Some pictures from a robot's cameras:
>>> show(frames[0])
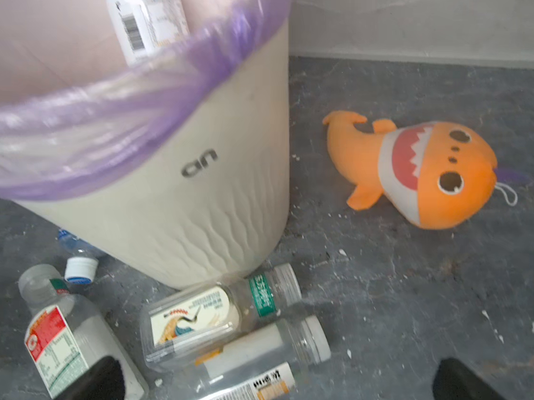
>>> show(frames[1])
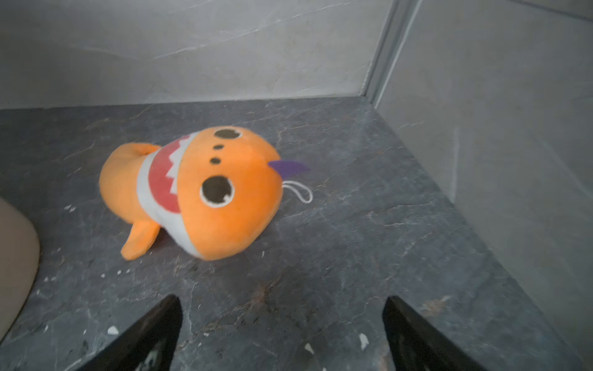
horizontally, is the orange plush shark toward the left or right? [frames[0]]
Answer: right
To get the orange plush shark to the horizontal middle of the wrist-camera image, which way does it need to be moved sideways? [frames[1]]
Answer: right
